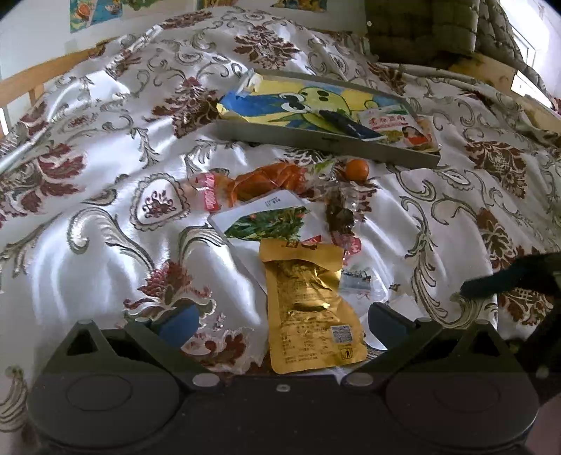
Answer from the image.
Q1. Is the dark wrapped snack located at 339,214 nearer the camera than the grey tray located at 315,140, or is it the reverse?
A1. the dark wrapped snack

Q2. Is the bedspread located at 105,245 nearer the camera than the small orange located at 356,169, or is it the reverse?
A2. the bedspread

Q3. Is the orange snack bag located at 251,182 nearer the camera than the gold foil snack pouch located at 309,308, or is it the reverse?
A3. the gold foil snack pouch

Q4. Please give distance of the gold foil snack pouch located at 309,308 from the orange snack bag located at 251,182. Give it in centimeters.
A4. 14.4 cm

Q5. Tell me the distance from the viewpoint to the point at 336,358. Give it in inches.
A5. 5.8 in

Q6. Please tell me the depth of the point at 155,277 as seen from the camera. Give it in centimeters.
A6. 17.5 cm

